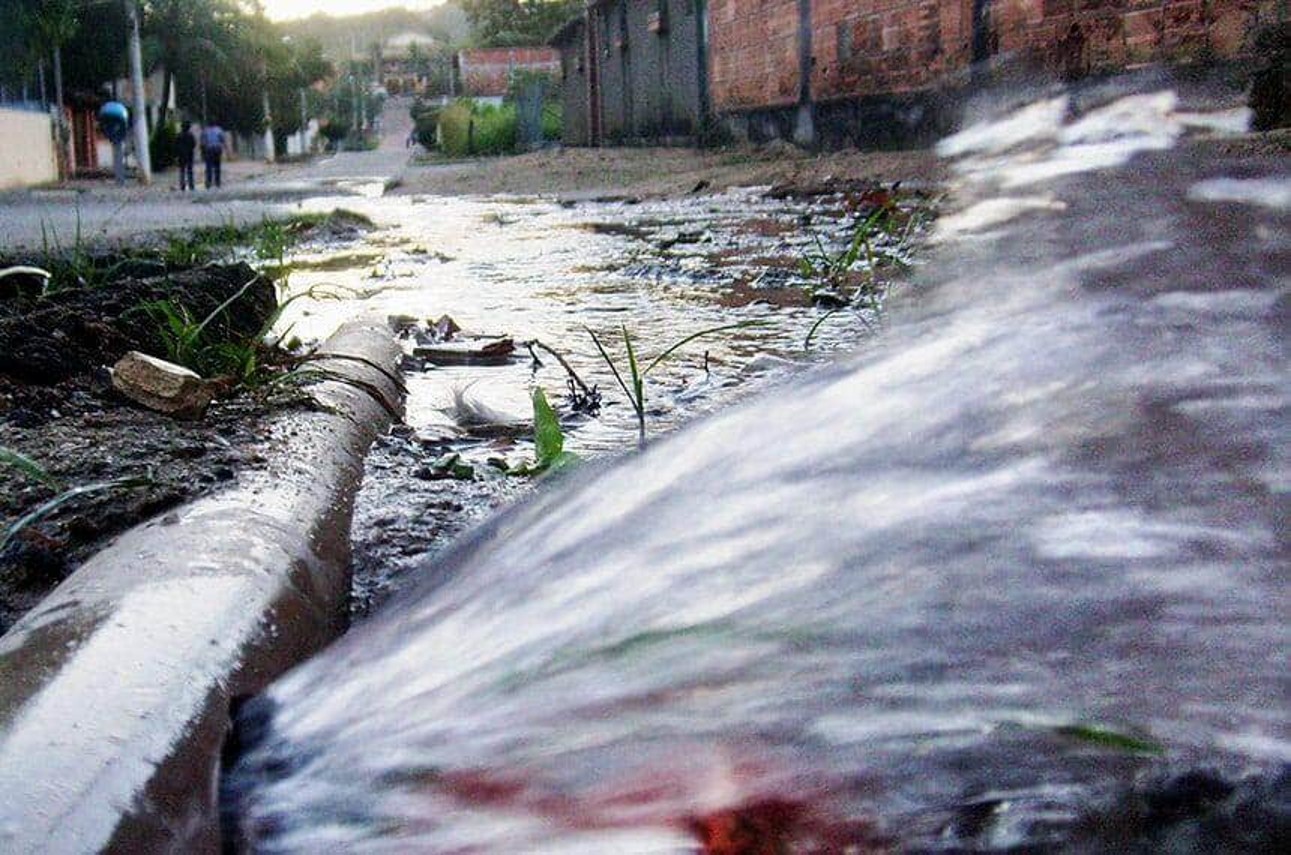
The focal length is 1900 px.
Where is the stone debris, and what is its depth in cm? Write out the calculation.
Position in the image: (162, 386)
Endpoints: (113, 366), (209, 404)
Size in the image = sqrt((209 - 113)^2 + (404 - 366)^2) = 103 px
True size ≈ 8.0 cm
Depth = focal length * true size / size in the image = 1900 * 8.0 / 103 = 147.6 cm
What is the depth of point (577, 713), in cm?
93.7
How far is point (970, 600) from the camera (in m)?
0.948
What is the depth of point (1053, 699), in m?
0.890
